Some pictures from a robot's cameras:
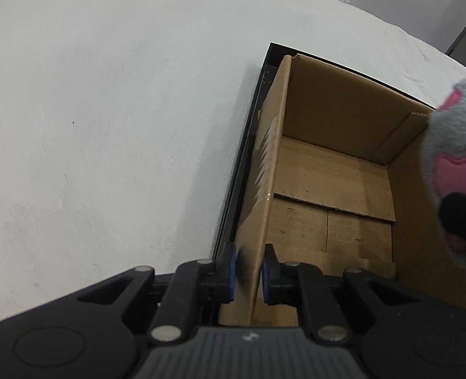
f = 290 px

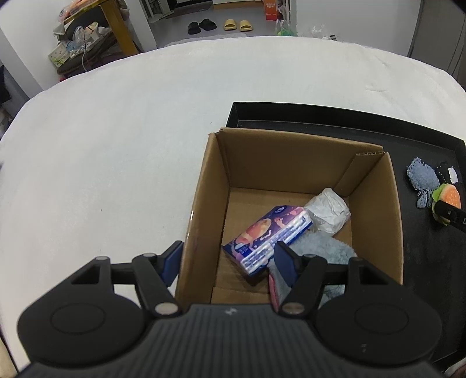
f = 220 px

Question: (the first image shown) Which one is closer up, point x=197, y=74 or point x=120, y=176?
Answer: point x=120, y=176

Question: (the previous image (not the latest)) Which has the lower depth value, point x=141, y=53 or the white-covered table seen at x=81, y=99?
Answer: the white-covered table seen at x=81, y=99

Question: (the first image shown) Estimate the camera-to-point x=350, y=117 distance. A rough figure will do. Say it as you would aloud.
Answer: twenty-two centimetres

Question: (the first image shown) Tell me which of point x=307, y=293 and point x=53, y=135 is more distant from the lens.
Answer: point x=53, y=135

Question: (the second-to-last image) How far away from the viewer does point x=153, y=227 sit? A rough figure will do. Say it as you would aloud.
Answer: twenty-two centimetres

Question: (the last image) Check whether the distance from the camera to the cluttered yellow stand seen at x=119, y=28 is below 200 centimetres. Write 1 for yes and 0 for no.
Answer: 1

